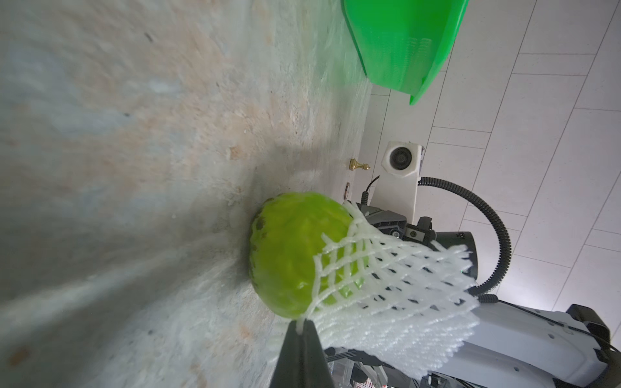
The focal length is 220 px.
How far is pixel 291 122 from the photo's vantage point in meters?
0.148

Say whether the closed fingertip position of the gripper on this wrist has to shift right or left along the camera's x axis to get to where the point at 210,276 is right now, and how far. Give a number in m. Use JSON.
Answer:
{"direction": "left", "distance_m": 0.043}

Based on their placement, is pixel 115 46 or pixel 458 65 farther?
pixel 458 65

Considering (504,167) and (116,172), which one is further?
(504,167)

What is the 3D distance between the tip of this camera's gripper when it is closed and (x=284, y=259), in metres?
0.030

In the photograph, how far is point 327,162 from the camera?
27.2 centimetres

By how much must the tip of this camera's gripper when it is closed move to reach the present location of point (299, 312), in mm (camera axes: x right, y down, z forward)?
(-1, 3, 18)

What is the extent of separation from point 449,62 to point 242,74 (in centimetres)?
62.5

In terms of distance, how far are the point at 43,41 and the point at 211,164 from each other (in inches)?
1.94

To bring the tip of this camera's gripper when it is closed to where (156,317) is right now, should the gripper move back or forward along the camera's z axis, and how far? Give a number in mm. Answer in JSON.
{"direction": "back", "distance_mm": 18}

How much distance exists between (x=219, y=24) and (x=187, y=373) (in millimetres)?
138

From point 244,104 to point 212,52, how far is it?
23 millimetres

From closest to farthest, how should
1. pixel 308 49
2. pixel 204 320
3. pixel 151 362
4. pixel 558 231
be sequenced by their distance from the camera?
pixel 151 362 < pixel 204 320 < pixel 308 49 < pixel 558 231

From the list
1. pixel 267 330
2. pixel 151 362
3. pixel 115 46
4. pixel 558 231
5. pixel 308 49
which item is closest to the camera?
pixel 115 46

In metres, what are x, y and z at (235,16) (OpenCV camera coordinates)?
(-0.025, -0.066, 0.081)

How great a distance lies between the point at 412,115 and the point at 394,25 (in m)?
0.439

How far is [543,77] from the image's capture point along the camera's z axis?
46.2 centimetres

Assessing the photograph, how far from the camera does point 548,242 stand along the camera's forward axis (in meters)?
0.516

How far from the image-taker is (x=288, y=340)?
7.9 centimetres

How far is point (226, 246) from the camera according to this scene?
0.357 feet

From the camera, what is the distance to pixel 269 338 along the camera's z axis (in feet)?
0.663

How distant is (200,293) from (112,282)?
0.136 ft

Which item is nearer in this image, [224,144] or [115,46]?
[115,46]

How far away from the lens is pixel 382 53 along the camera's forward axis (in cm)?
24.5

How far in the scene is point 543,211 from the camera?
0.507 metres

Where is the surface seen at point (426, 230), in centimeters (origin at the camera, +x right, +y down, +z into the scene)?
(13.5, 2.8, 23.5)

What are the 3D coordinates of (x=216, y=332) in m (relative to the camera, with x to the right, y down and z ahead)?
(-0.046, 0.065, 0.117)
